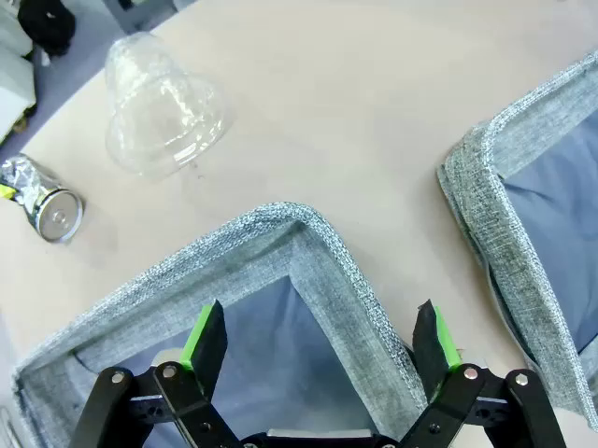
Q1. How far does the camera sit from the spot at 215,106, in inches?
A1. 10.4 in

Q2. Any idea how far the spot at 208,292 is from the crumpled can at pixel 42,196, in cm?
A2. 17.9 cm

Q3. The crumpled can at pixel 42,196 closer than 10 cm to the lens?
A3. no

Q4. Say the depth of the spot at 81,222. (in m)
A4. 0.274 m

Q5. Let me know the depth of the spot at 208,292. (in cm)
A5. 23.3 cm

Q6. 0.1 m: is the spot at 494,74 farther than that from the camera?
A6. yes

